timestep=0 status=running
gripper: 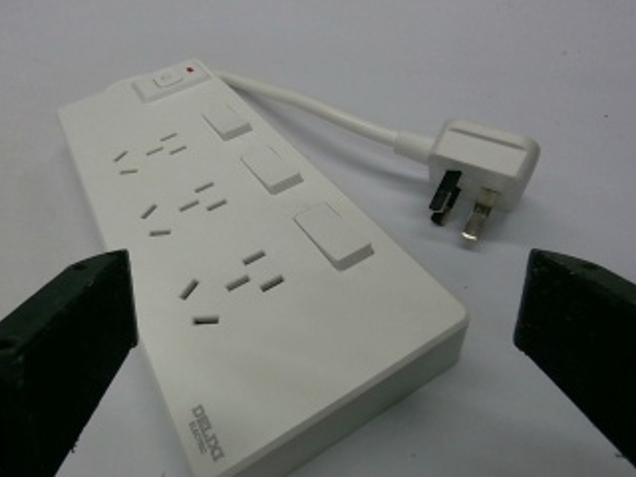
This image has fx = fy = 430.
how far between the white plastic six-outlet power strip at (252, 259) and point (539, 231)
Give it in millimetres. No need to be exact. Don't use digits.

one hundred thirteen millimetres

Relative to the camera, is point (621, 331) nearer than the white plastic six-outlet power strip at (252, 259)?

yes

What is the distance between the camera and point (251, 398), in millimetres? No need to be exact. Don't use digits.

one hundred nine millimetres

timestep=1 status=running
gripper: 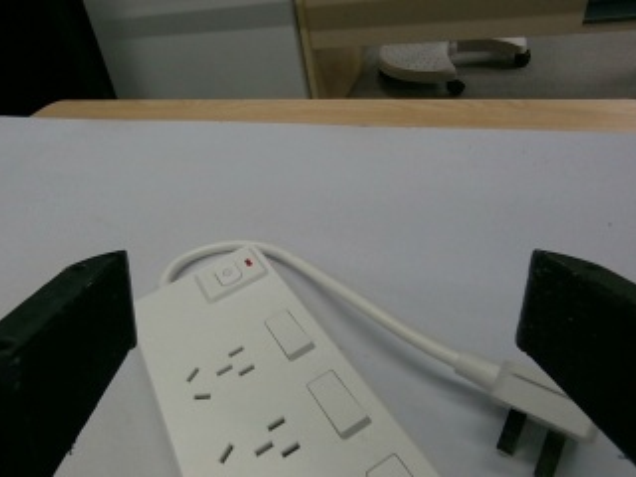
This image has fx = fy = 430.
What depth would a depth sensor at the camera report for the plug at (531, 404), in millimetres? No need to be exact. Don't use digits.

one hundred sixty-six millimetres

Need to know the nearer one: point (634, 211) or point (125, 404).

point (125, 404)

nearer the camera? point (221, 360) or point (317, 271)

point (221, 360)

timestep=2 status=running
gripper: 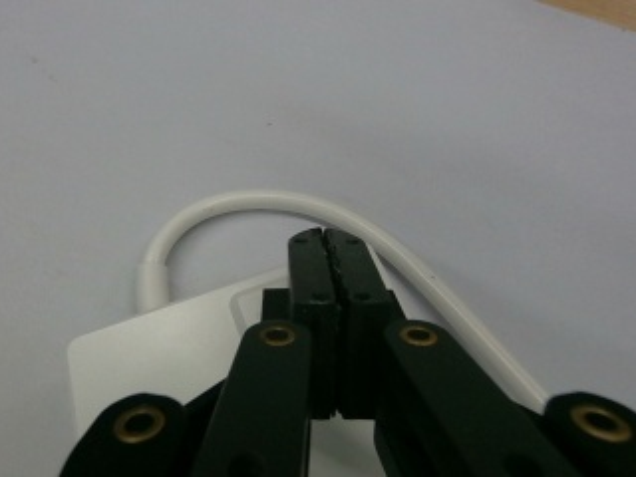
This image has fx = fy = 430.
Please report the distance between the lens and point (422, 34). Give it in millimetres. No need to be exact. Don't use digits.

two hundred twelve millimetres

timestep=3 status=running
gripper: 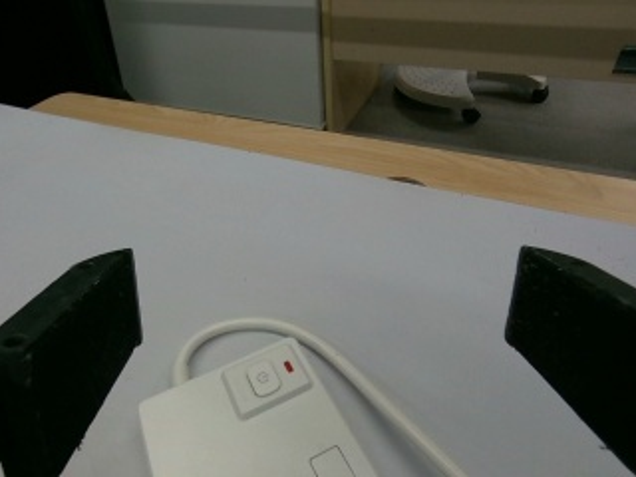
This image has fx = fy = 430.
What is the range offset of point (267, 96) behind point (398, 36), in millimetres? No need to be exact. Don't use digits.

two hundred fourteen millimetres

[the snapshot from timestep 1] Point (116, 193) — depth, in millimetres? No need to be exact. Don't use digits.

three hundred eighty-four millimetres

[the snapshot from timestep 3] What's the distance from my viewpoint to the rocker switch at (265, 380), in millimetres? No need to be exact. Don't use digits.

two hundred four millimetres

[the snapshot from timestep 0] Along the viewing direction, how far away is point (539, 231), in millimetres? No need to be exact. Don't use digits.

one hundred seventy-four millimetres

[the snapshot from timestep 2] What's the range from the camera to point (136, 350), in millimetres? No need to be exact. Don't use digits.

one hundred one millimetres

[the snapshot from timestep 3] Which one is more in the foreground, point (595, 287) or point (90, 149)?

point (595, 287)

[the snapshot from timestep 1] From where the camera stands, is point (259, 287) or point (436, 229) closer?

point (259, 287)

